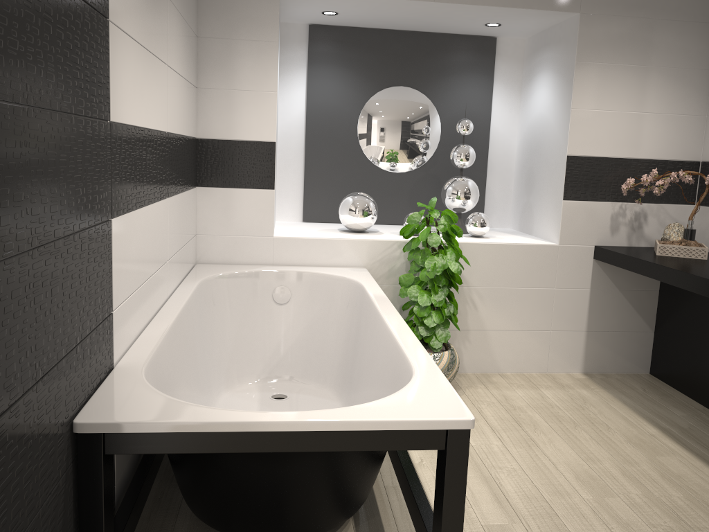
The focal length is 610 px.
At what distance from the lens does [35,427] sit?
1.27 m

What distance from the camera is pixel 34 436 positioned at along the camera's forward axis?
4.15ft

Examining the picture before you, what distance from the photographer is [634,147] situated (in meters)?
3.83

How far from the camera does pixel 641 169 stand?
3.86 meters

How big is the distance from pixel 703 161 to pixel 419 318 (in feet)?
6.93

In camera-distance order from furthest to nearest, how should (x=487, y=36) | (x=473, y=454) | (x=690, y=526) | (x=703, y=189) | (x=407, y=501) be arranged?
(x=487, y=36)
(x=703, y=189)
(x=473, y=454)
(x=690, y=526)
(x=407, y=501)

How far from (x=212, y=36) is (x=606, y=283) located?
9.33ft

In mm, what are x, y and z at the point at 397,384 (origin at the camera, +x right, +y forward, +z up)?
(151, 2147, -486)

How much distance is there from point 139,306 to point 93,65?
2.99 ft

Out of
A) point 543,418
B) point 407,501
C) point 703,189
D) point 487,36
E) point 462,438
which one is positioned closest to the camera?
point 462,438

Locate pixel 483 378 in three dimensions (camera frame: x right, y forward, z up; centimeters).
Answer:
(81, 384, -83)

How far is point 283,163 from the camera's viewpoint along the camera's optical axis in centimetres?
443

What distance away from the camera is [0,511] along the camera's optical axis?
112 centimetres

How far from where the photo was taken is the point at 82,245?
1543mm

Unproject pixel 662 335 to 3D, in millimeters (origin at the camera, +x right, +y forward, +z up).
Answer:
(1981, 3942, -576)

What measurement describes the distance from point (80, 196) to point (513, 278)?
291 cm

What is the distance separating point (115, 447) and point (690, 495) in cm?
232

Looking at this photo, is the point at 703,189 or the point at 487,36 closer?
the point at 703,189

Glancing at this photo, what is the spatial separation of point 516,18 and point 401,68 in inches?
34.9

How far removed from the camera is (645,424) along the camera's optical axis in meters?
3.26

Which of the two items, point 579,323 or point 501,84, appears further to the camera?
point 501,84

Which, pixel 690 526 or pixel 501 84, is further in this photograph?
pixel 501 84

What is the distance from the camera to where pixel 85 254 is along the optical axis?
5.13ft
